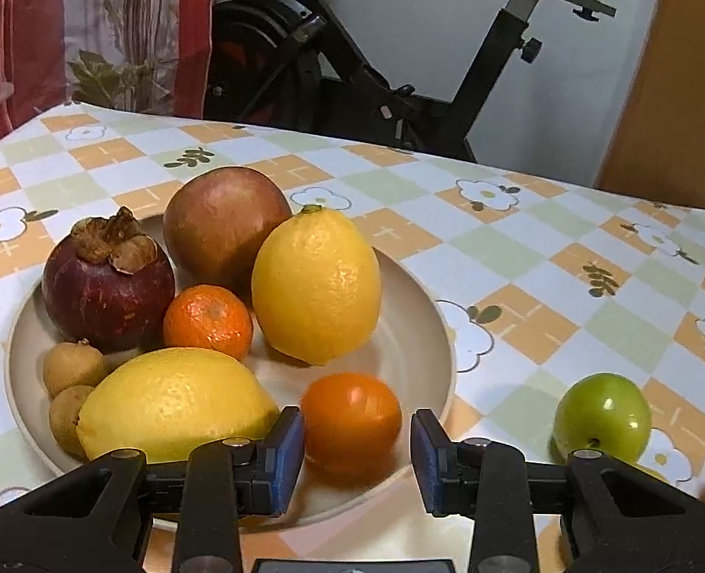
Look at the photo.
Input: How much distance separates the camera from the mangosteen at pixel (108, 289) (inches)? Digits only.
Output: 7.3
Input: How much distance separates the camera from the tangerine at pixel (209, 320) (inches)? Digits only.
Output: 7.8
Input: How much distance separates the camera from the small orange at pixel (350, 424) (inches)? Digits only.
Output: 5.9
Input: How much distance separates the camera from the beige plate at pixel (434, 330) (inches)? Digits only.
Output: 9.3
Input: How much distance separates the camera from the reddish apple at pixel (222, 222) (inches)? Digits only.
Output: 8.9
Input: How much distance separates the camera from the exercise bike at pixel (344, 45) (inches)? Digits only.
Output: 41.1
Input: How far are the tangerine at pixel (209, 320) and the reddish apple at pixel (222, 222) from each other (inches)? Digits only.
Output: 2.1
